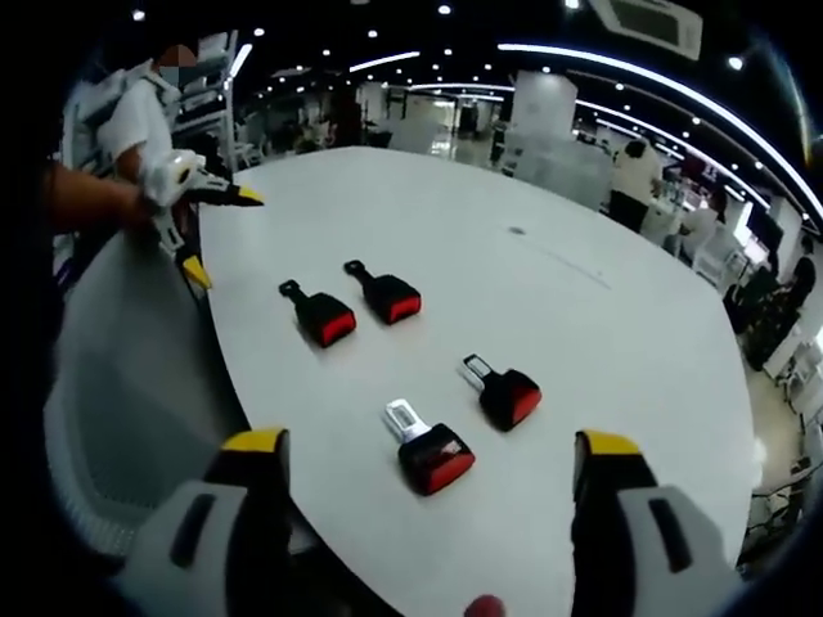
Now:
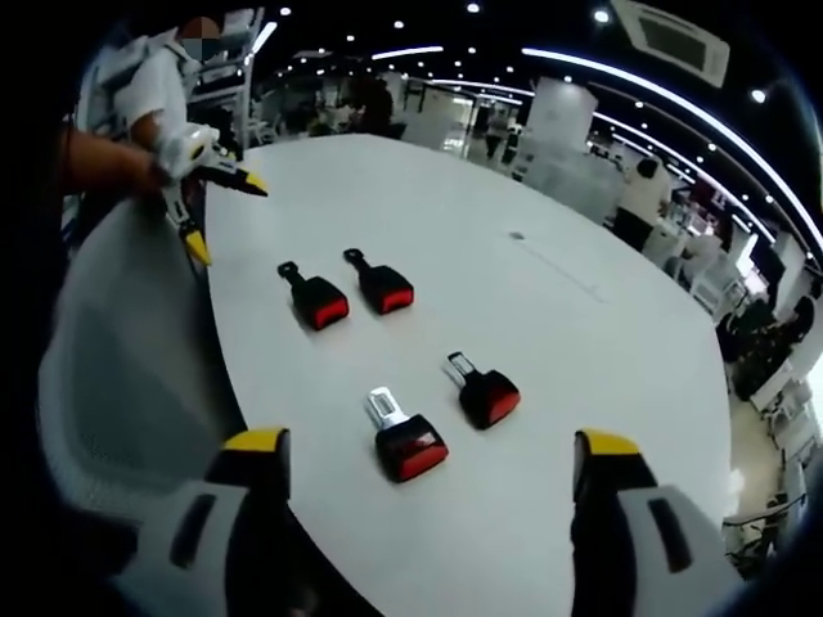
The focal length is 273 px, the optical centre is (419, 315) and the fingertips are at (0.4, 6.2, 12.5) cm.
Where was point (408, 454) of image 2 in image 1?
[434, 465]
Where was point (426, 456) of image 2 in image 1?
[453, 466]
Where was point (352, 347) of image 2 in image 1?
[363, 361]
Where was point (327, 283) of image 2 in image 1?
[331, 298]
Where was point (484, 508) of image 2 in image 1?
[517, 512]
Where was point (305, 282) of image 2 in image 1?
[308, 298]
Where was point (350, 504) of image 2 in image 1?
[378, 522]
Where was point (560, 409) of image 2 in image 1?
[579, 402]
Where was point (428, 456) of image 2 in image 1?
[455, 466]
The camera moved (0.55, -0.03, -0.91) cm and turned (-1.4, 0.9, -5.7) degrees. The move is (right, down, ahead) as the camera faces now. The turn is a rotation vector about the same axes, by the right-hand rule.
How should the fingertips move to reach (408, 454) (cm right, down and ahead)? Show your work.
Match in image 1: (434, 465)
Lens distortion: too large to triangulate
Depth ≈ 19.5 cm
Right of the camera ≈ -0.9 cm
Down from the camera ≈ 11.0 cm
From the fingertips = (right, down, depth) − fingertips = (-0.9, 11.0, 19.5) − (0.4, 6.2, 12.5) = (-1.3, 4.8, 7.0) cm
If I closed now, would that point be between the fingertips? no
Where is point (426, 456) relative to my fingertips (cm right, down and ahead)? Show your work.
Match in image 1: (453, 466)
Lens distortion: too large to triangulate
Depth ≈ 19.9 cm
Right of the camera ≈ 0.5 cm
Down from the camera ≈ 11.4 cm
From the fingertips = (right, down, depth) − fingertips = (0.5, 11.4, 19.9) − (0.4, 6.2, 12.5) = (0.1, 5.2, 7.4) cm
If I closed now, would that point be between the fingertips? no
